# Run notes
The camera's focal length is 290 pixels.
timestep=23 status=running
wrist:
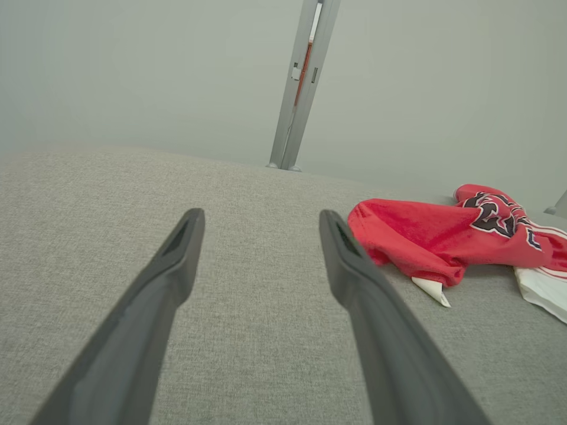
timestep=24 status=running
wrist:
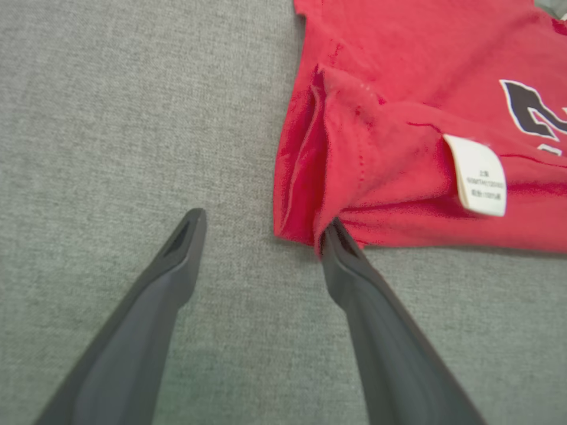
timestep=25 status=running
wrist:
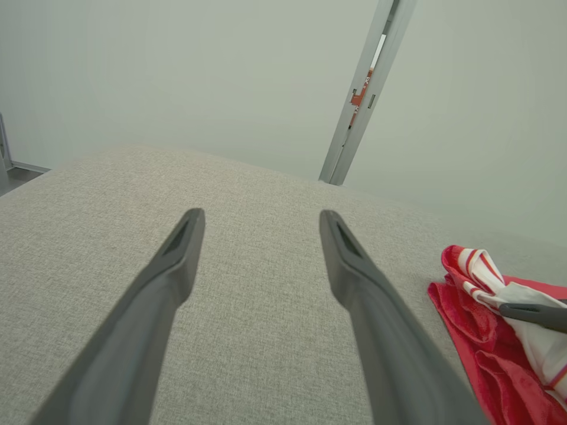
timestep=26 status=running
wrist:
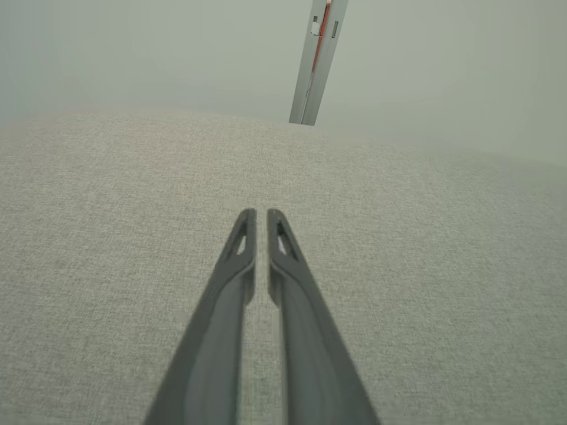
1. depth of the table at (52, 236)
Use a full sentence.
From the lens, the table at (52, 236) is about 19.4 cm away.
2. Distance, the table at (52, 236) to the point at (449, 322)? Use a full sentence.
Going straight from the table at (52, 236) to the point at (449, 322) covers 29.1 cm.
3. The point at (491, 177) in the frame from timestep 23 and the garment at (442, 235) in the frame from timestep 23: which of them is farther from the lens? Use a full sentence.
Of the point at (491, 177) in the frame from timestep 23 and the garment at (442, 235) in the frame from timestep 23, the one farther from the camera is the point at (491, 177) in the frame from timestep 23.
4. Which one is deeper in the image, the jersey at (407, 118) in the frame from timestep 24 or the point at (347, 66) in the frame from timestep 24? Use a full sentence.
For the point at (347, 66) in the frame from timestep 24 versus the jersey at (407, 118) in the frame from timestep 24, the deeper object is the point at (347, 66) in the frame from timestep 24.
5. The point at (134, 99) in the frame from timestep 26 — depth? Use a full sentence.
From where the picture was taken, the point at (134, 99) in the frame from timestep 26 is about 68.1 cm away.
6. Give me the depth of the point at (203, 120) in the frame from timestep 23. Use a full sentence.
Seen from the camera, the point at (203, 120) in the frame from timestep 23 lies at a depth of 69.9 cm.
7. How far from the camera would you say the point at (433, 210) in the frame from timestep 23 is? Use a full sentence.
From where the picture was taken, the point at (433, 210) in the frame from timestep 23 is about 32.5 cm away.
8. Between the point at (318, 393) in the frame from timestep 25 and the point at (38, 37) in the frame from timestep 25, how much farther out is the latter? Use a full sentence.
The depth offset of the point at (38, 37) in the frame from timestep 25 relative to the point at (318, 393) in the frame from timestep 25 is 43.3 cm.
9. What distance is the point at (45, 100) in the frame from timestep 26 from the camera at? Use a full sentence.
The point at (45, 100) in the frame from timestep 26 appears at a camera distance of 65.0 cm.
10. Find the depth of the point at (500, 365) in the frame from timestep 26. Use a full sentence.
Relative to the camera, the point at (500, 365) in the frame from timestep 26 sits at a depth of 19.6 cm.
